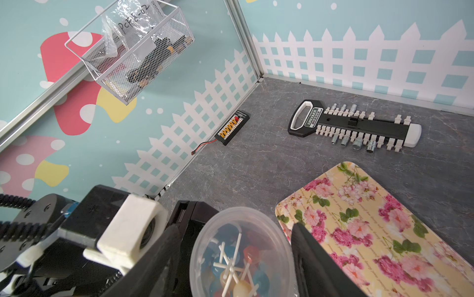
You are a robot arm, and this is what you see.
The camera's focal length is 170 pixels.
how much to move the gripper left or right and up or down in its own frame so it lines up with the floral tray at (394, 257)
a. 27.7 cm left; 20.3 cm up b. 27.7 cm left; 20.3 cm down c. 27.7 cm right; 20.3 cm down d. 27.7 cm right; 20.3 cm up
c
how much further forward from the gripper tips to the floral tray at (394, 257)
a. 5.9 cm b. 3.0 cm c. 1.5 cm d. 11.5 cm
d
